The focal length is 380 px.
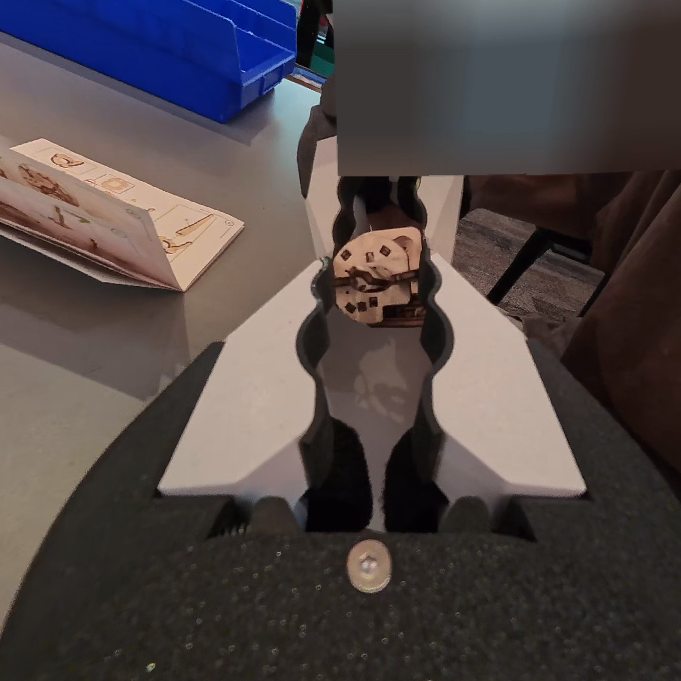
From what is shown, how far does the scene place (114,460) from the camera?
0.074 m

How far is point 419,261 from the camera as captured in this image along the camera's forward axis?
0.132 m

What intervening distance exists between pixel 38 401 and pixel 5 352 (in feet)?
0.109

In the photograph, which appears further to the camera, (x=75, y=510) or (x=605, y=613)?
(x=75, y=510)

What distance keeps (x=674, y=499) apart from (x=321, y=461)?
6.1 centimetres

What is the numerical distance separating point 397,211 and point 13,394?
214 millimetres

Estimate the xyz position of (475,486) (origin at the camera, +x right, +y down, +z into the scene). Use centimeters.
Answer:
(2.4, 2.5, 6.7)

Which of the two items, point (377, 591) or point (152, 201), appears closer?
point (377, 591)

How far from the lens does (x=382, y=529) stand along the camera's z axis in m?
0.201

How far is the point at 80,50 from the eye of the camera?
38.7 centimetres

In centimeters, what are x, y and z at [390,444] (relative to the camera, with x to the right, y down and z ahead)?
(3.2, 6.0, 23.2)

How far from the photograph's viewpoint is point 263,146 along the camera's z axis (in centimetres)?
41.2

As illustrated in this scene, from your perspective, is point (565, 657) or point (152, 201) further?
point (152, 201)

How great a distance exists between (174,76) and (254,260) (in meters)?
0.253

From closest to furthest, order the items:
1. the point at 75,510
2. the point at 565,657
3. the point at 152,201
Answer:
the point at 565,657 → the point at 75,510 → the point at 152,201

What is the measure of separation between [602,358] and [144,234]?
0.290 metres

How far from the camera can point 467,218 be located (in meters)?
1.937

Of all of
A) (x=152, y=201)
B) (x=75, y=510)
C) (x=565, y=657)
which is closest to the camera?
(x=565, y=657)

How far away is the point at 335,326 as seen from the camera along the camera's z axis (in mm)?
277

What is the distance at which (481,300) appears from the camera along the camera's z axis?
0.105m

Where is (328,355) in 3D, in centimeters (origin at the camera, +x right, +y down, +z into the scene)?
(-0.6, 0.8, 25.9)

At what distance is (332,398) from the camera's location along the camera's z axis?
0.240m

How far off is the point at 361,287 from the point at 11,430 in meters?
0.165
